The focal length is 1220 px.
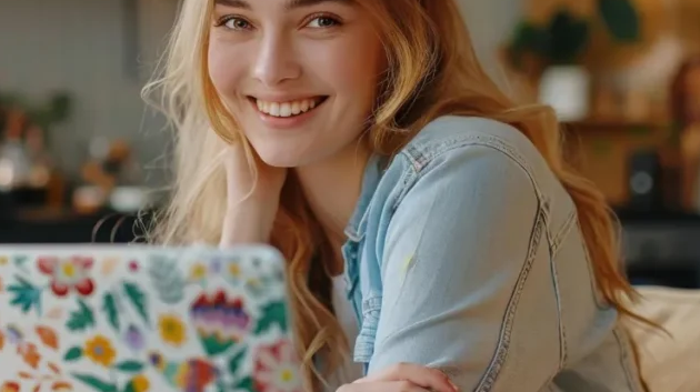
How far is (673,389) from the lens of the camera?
1359 millimetres

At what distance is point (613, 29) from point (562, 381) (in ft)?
11.5

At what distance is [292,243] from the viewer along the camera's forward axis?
1.43 meters

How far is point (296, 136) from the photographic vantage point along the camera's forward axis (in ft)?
4.26

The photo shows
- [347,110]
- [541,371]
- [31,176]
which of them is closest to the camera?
[541,371]

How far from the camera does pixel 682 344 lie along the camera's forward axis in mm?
1377

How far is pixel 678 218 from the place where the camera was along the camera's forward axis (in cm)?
408

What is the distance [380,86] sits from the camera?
1.33 meters

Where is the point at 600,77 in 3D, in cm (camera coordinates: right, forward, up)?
(93, 462, 44)

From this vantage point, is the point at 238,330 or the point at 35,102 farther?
the point at 35,102

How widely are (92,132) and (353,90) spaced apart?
3.10 m

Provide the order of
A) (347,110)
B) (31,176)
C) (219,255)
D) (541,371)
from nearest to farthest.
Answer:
(219,255), (541,371), (347,110), (31,176)

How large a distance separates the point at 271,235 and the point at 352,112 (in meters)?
0.21

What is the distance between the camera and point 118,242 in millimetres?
3754

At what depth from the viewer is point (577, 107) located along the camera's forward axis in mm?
4390

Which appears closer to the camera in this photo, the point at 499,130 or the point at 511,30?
the point at 499,130

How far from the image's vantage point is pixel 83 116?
4254 mm

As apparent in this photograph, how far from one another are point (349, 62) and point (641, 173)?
3233 millimetres

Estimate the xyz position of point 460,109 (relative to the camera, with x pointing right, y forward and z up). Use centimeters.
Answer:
(12, 131, 9)

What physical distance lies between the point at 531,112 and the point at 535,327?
326mm

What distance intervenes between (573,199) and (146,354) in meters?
0.86

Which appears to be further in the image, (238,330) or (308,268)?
(308,268)

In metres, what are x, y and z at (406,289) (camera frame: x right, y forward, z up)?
(0.05, 1.02, -0.08)
